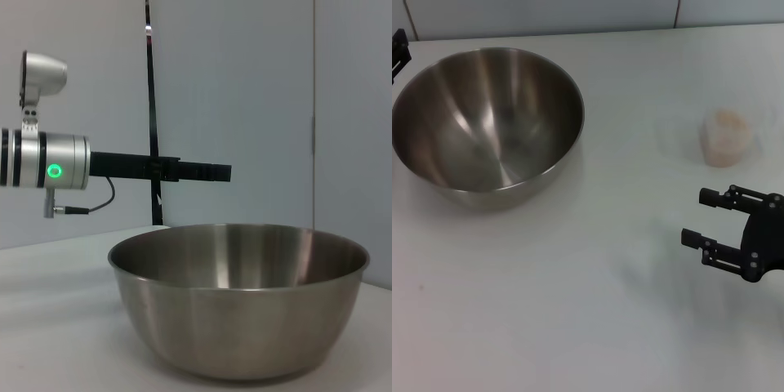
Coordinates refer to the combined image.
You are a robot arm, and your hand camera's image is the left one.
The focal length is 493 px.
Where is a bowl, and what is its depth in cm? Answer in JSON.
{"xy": [240, 301], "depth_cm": 34.7}
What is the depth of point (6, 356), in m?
0.451
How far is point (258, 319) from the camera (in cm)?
35.1
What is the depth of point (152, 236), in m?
0.516
